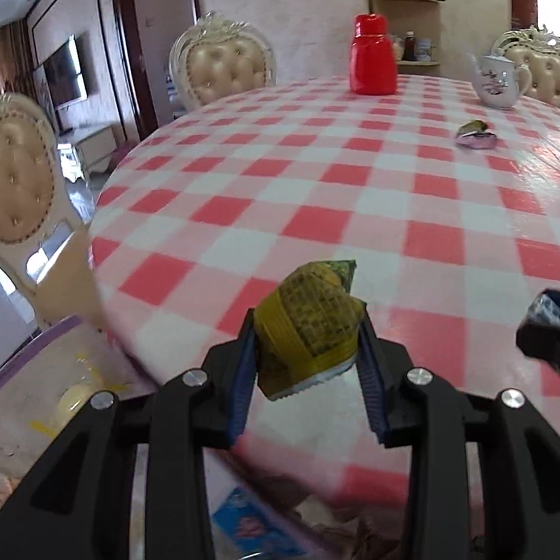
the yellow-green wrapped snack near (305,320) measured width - 3.5 cm
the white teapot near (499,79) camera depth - 64.9 cm
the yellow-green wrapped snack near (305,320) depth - 10.2 cm
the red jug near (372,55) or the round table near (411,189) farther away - The red jug
